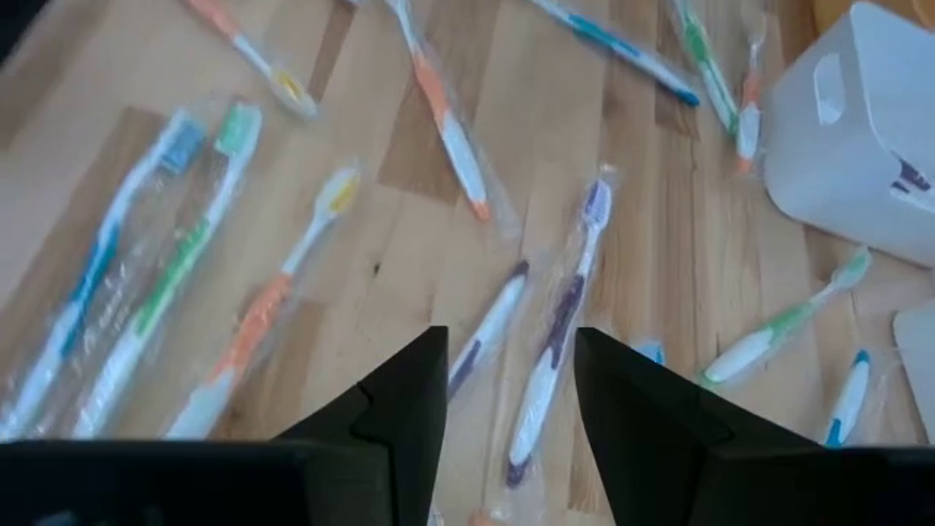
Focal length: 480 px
gripper to the purple toothbrush @ (563, 329): go left or go right?
Answer: right
Would the purple toothbrush @ (563, 329) remain out ahead of the end effector after it moves 8 cm forward? (Y/N)
Answer: Y.
